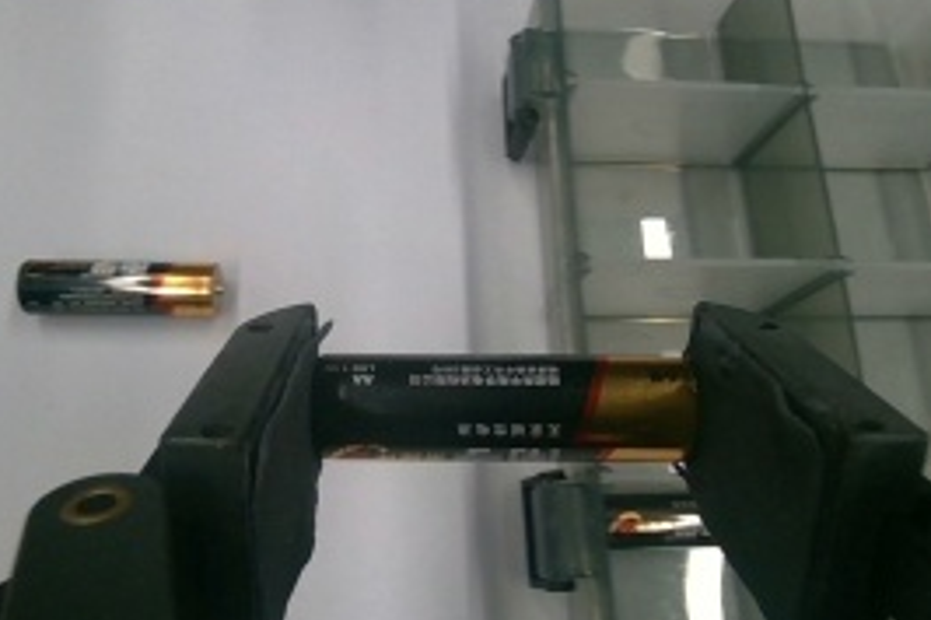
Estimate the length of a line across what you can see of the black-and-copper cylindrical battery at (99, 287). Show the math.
Actual span ≈ 5.0 cm
Edges: (18, 285), (221, 290)
Apparent span = √((221 - 18)² + (290 - 285)²) = 203 px
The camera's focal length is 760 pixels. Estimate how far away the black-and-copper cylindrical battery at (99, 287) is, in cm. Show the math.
Distance = focal length × actual span / apparent span = 760 × 5.0 / 203 = 18.7 cm
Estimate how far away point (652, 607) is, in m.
0.19
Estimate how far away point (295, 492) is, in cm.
8.0
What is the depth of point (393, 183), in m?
0.22
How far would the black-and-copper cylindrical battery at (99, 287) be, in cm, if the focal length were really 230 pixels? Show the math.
Distance = focal length × actual span / apparent span = 230 × 5.0 / 203 = 5.7 cm
